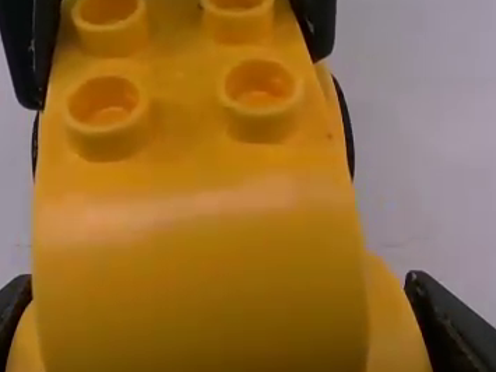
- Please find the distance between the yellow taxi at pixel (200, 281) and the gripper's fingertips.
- approx. 42 mm
